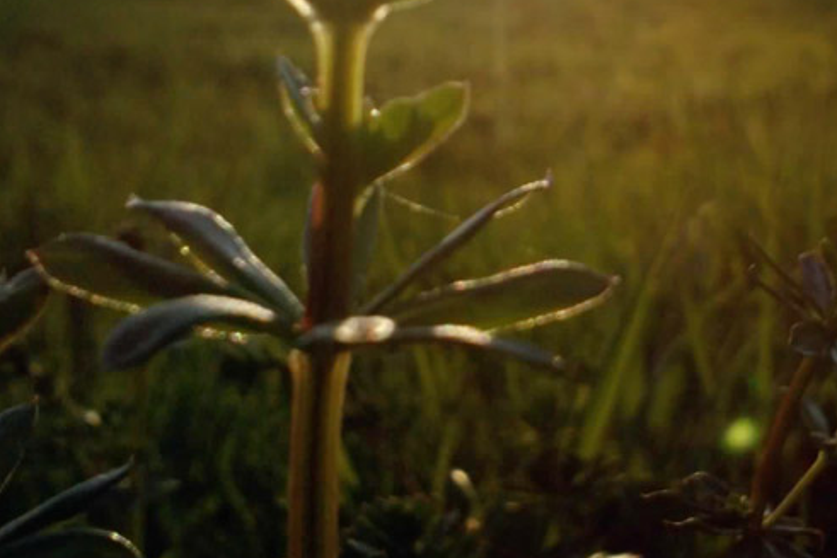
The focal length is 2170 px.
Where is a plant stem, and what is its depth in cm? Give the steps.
Location: (338, 169)
Edges: (328, 319), (352, 23)
Size in pixels = √((352 − 328)² + (319 − 23)²) = 297 px
Real size ≈ 2.3 cm
Distance = focal length × real size ÷ size in pixels = 2170 × 2.3 ÷ 297 = 16.8 cm
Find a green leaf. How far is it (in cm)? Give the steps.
Location: (421, 335)
Edges: (302, 335), (561, 362)
Size in pixels = √((561 − 302)² + (362 − 335)²) = 260 px
Real size ≈ 1.8 cm
Distance = focal length × real size ÷ size in pixels = 2170 × 1.8 ÷ 260 = 15.0 cm
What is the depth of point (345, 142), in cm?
16.8
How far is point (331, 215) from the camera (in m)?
0.168
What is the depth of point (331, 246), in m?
0.168
